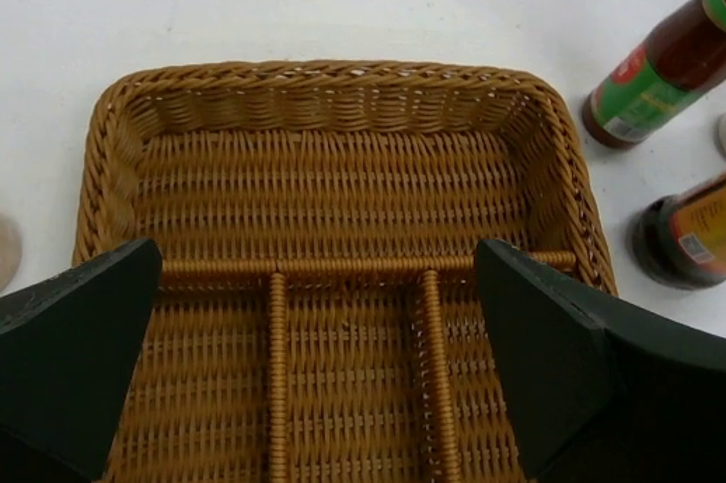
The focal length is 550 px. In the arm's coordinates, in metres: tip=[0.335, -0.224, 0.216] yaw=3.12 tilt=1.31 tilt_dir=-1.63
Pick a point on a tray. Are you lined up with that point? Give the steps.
Tray: pixel (313, 79)
Spot straight below the gripper: (286, 338)
Error right in the image ≈ 0.012 m
Error up in the image ≈ 0.158 m
Image right, in the arm's axes = (cos(yaw), sin(yaw)) = (cos(3.12), sin(3.12)) = (-1.000, 0.022)
Image up, in the arm's axes = (-sin(yaw), cos(yaw)) = (-0.022, -1.000)
Move = error right · image right + error up · image up = 0.012 · (-1.000, 0.022) + 0.158 · (-0.022, -1.000) = (-0.015, -0.158) m
Target = tip + move = (0.335, -0.224) + (-0.015, -0.158) = (0.320, -0.382) m
Distance to move = √((-0.015)² + (-0.158)²) = 0.159 m
Lined up (within 0.02 m)? 0.159 ≥ 0.02, so no
